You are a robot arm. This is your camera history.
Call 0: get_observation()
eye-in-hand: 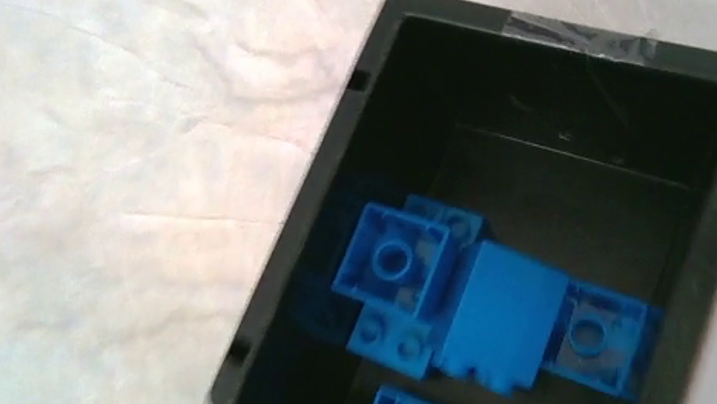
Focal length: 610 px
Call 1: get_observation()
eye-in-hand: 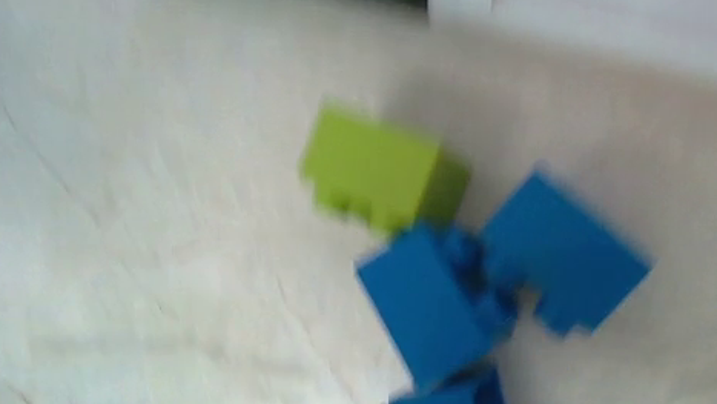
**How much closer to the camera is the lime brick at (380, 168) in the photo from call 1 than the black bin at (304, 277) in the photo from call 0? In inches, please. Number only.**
1.9

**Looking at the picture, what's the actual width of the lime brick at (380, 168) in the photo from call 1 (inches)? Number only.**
0.9

